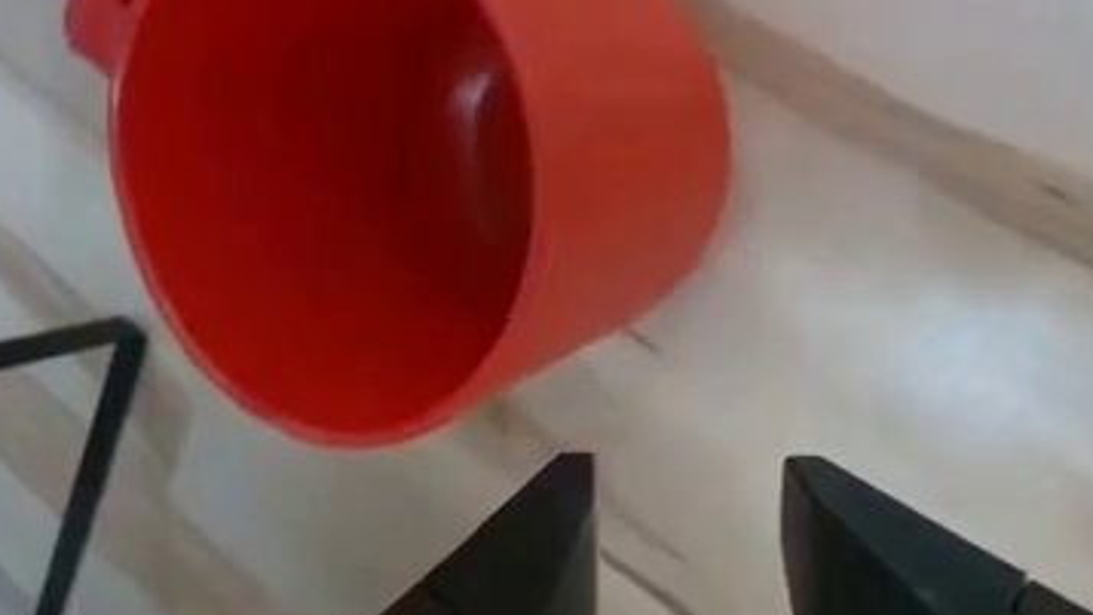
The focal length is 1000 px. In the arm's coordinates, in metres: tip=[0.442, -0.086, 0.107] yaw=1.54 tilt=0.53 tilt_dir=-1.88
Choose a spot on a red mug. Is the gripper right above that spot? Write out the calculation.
Red mug: pixel (417, 102)
Spot straight below the gripper: (940, 320)
Offset right in the image ~ -0.108 m
Offset up in the image ~ 0.043 m
Image right, in the arm's axes = (cos(yaw), sin(yaw)) = (cos(1.54), sin(1.54)) = (0.031, 1.000)
Image up, in the arm's axes = (-sin(yaw), cos(yaw)) = (-1.000, 0.031)
Move = offset right * image right + offset up * image up = -0.108 * (0.031, 1.000) + 0.043 * (-1.000, 0.031) = (-0.046, -0.107) m
Target = tip + move = (0.442, -0.086) + (-0.046, -0.107) = (0.396, -0.193) m
Length of the move = sqrt((-0.046)**2 + (-0.107)**2) = 0.116 m
Lined up (within 0.02 m)? 0.116 >= 0.02, so no
